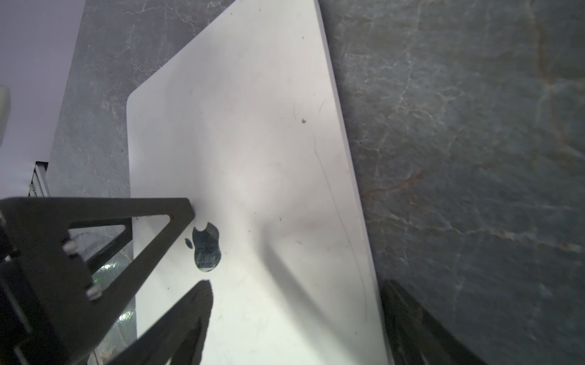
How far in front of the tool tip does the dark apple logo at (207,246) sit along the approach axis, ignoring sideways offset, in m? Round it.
Around 0.05 m to go.
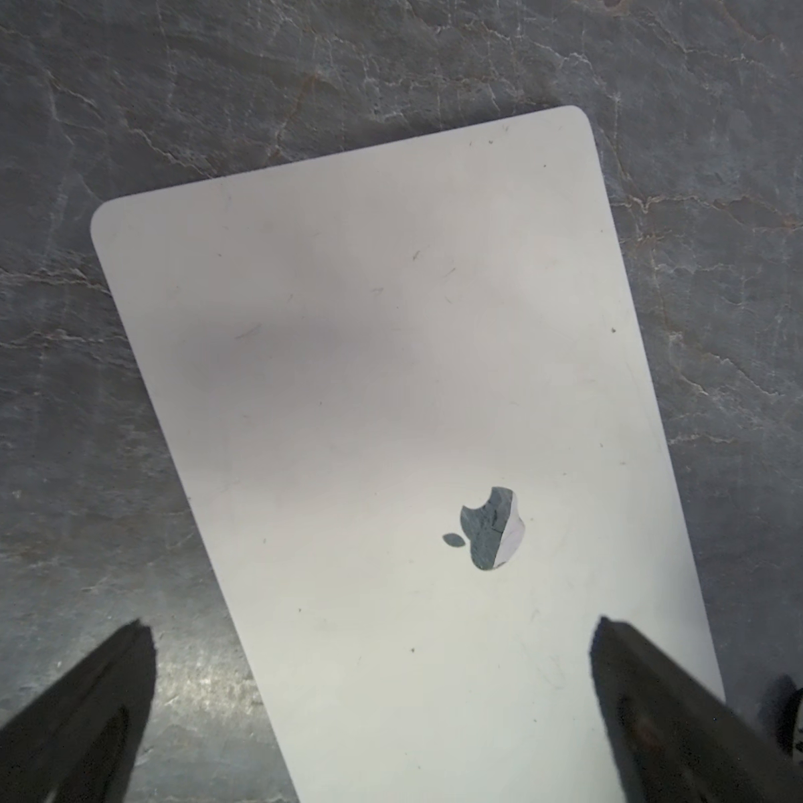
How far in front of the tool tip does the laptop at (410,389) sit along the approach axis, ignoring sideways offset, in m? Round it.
Around 0.11 m to go.
